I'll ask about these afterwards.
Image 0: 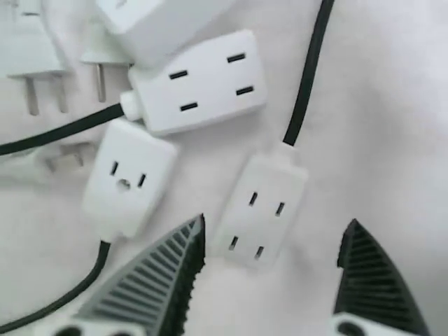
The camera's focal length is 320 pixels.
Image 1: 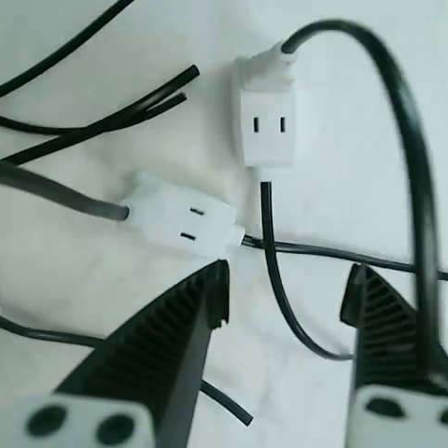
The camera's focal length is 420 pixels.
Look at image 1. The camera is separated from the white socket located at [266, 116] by 19.4cm.
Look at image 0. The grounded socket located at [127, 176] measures 3.3cm across.
